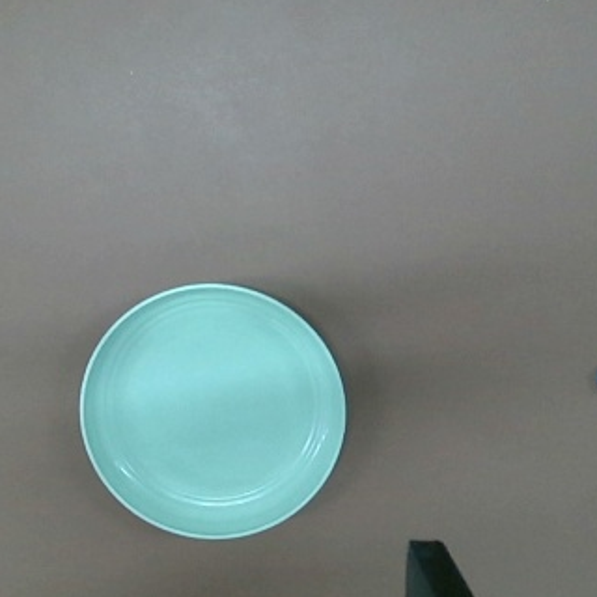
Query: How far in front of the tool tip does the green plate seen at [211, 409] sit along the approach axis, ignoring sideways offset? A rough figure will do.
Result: 39 cm.
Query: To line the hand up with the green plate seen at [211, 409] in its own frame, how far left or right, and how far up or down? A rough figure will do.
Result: Left: 1 cm and down: 7 cm.
